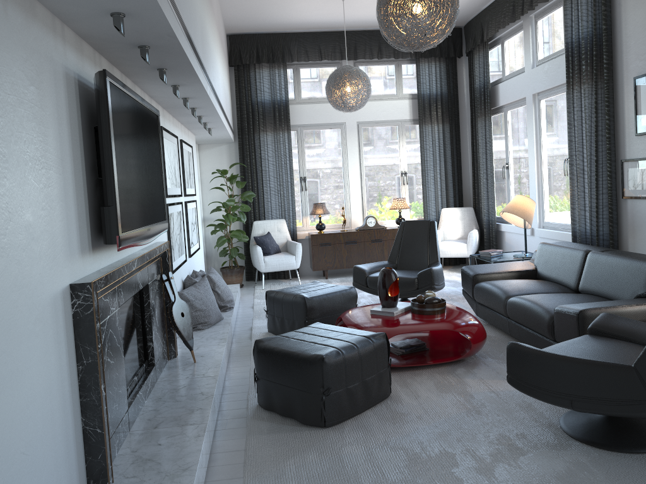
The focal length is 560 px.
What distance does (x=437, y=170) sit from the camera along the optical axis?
780 cm

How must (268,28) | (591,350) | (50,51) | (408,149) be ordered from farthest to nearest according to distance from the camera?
(408,149)
(268,28)
(591,350)
(50,51)

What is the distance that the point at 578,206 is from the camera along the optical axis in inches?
202

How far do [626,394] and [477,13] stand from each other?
6.01 m

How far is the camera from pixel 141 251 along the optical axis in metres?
3.04

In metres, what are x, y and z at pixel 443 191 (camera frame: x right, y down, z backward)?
(1.67, -0.40, -7.79)

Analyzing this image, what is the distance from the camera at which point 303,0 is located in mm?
6263

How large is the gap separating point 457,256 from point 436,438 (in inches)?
186

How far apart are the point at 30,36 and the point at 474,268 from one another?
3934 mm

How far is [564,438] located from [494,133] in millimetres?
5372

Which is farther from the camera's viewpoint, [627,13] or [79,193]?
[627,13]

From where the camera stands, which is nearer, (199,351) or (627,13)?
(199,351)

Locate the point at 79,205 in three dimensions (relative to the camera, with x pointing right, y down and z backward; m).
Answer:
(-0.94, -0.05, -2.16)

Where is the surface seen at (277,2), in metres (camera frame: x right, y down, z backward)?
(-0.51, -2.44, -6.27)

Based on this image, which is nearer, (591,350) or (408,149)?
(591,350)

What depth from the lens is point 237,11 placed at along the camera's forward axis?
21.2ft

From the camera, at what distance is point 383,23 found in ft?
11.2

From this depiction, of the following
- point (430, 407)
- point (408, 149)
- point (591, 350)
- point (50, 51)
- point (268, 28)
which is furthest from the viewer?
point (408, 149)

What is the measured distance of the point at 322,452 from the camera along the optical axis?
2534mm

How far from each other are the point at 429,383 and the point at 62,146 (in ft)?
7.81

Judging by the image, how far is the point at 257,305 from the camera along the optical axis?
584 centimetres

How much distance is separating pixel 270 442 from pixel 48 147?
168cm

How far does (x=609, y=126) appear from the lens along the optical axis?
4.71 meters
